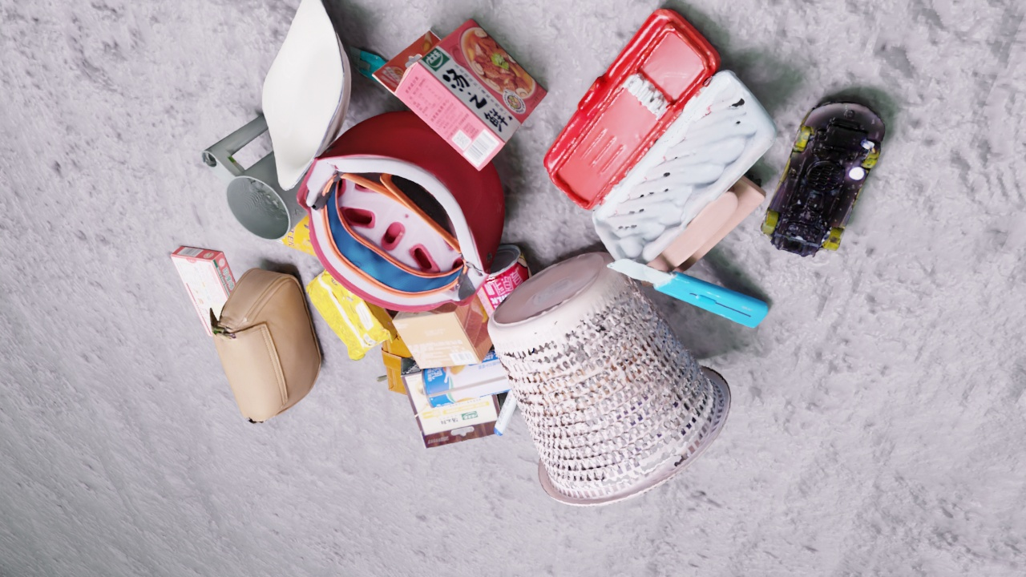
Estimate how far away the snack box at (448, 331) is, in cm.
88.4
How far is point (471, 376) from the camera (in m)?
0.87
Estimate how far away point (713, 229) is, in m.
0.67
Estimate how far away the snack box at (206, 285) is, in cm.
109.3
